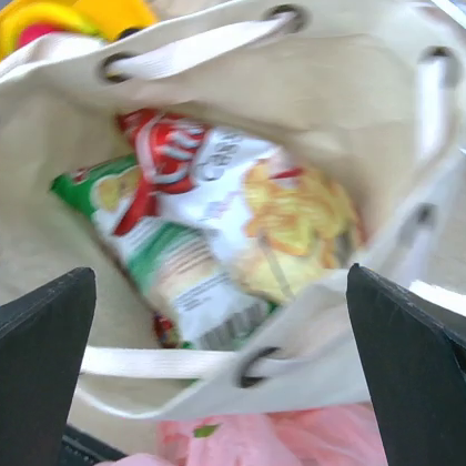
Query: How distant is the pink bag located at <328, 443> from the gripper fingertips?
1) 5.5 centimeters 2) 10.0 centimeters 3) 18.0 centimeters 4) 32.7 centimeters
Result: 4
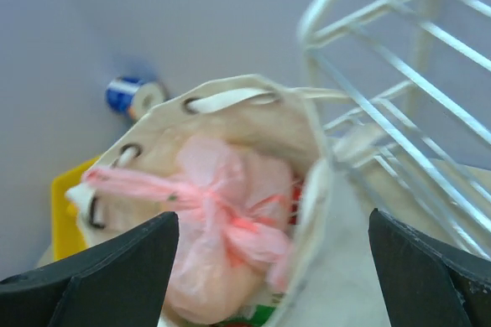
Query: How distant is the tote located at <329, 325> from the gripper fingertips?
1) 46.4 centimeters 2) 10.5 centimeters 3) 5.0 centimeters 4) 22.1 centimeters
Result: 4
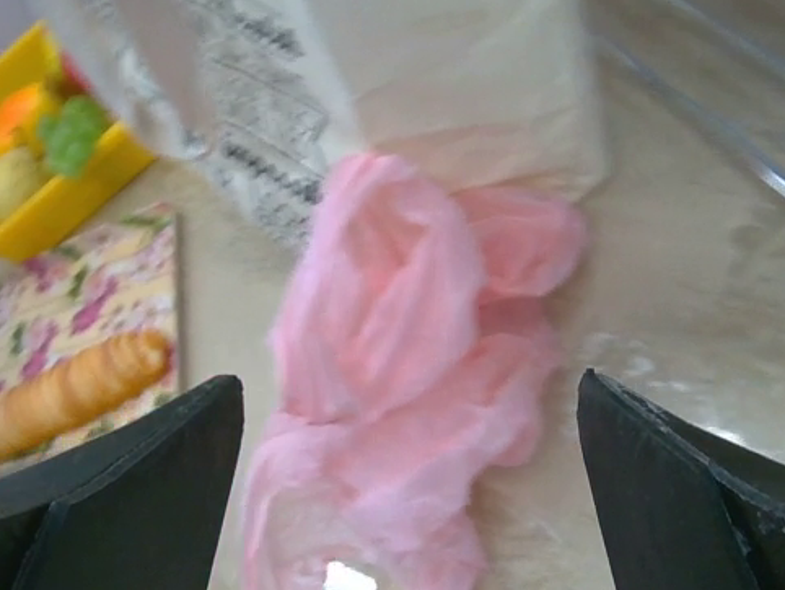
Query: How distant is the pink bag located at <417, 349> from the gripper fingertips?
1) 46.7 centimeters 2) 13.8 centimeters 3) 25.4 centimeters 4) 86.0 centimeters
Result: 2
